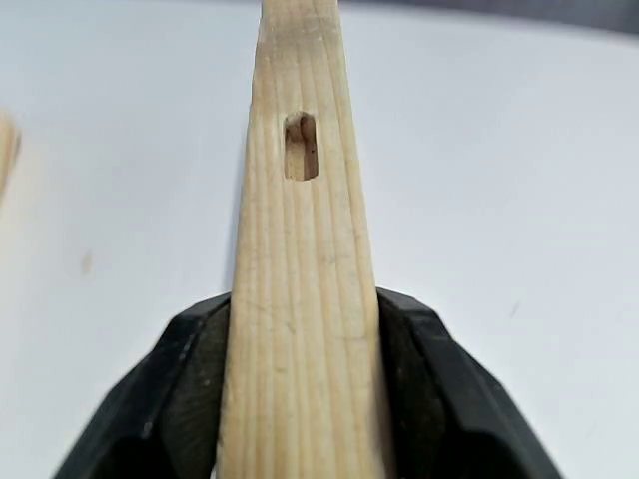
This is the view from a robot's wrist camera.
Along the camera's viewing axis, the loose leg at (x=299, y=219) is 9.1 cm out.
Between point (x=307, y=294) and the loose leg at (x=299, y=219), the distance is 2.4 cm.
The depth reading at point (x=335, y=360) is 7.3 cm.
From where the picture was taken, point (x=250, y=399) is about 7.0 cm away.
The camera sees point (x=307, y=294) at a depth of 8.1 cm.
